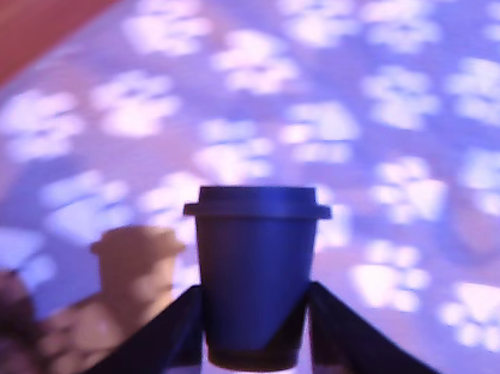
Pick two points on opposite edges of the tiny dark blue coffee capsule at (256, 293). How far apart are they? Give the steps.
Actual span ≈ 4.2 cm
Endpoints: (255, 371), (258, 187)
Span in the image = √((258 - 255)² + (371 - 187)²) = 184 px
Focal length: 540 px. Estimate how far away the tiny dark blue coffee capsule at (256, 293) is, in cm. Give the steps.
Distance from the camera = focal length × actual span / span in the image = 540 × 4.2 / 184 = 12.3 cm
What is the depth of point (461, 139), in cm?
25.5
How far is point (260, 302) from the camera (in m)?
0.119
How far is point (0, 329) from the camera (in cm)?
22.6
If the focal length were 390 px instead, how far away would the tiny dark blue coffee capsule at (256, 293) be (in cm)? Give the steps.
Distance from the camera = focal length × actual span / span in the image = 390 × 4.2 / 184 = 8.9 cm
